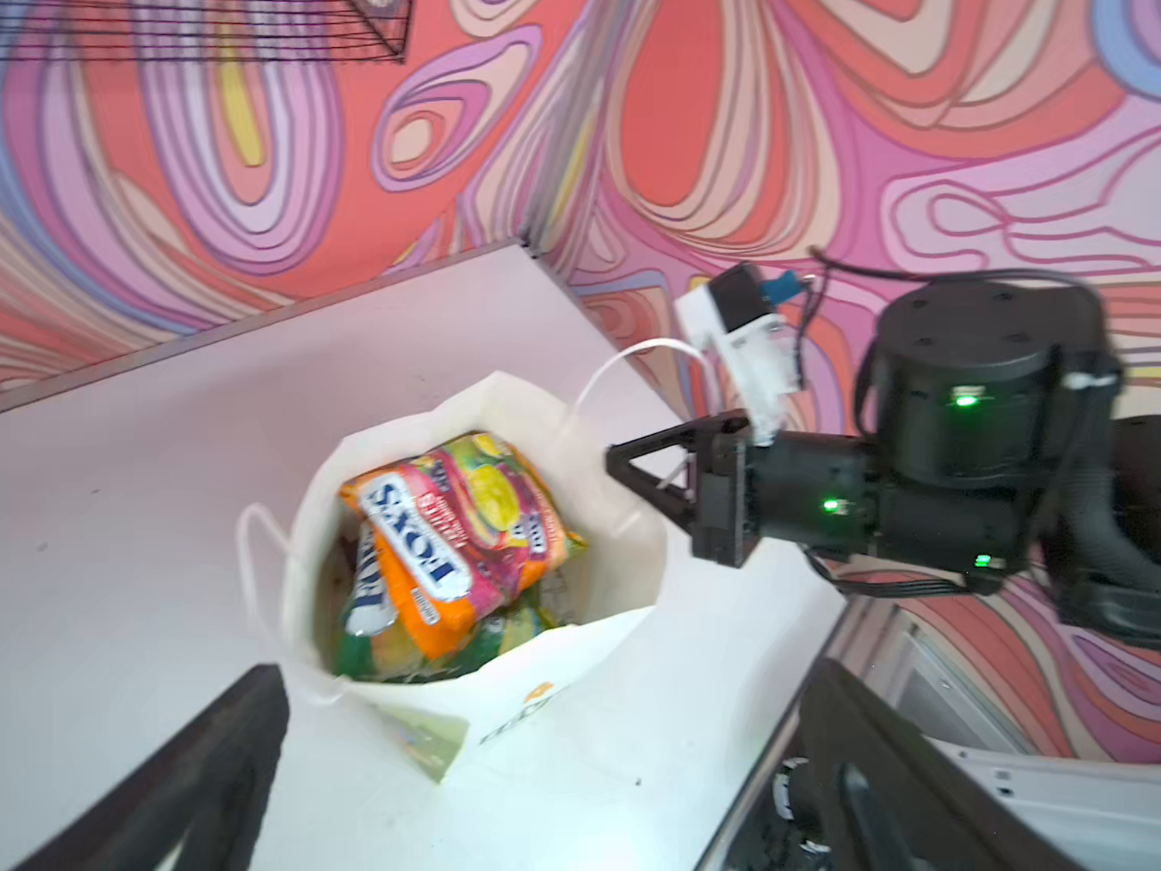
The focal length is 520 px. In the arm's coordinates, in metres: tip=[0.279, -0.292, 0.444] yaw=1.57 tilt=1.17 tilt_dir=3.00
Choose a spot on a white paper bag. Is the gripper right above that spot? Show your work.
White paper bag: at (449, 716)
Spot straight below the gripper: (361, 818)
Error right in the image ≈ 0.027 m
Error up in the image ≈ 0.036 m
Image right, in the arm's axes = (cos(yaw), sin(yaw)) = (cos(1.57), sin(1.57)) = (0.001, 1.000)
Image up, in the arm's axes = (-sin(yaw), cos(yaw)) = (-1.000, 0.001)
Move = error right * image right + error up * image up = 0.027 * (0.001, 1.000) + 0.036 * (-1.000, 0.001) = (-0.036, 0.027) m
Goal = tip + move = (0.279, -0.292) + (-0.036, 0.027) = (0.243, -0.265) m
Distance to move = sqrt((-0.036)^2 + 0.027^2) = 0.045 m
Lined up (within 0.02 m)? 0.045 >= 0.02, so no
